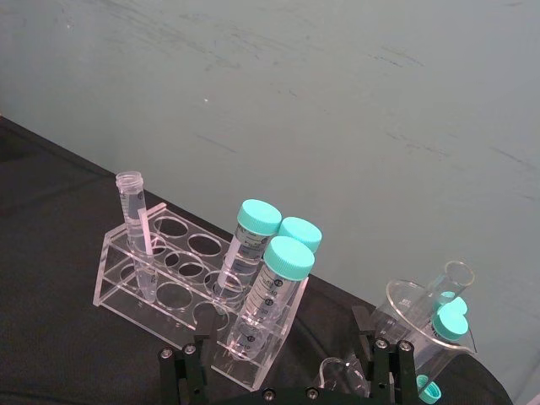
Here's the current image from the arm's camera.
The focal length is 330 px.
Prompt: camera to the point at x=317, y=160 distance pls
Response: Depth: 0.745 m.

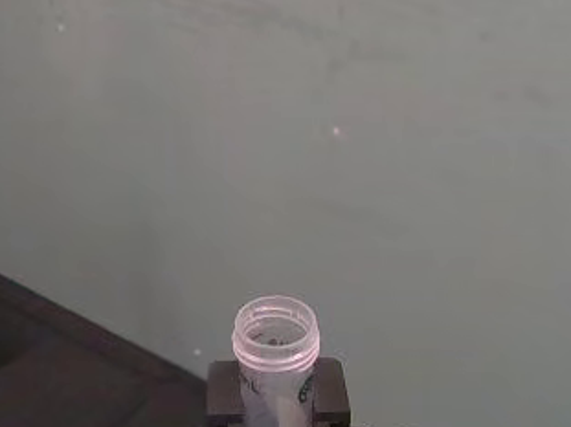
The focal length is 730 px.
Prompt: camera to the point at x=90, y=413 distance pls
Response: Depth: 0.429 m.

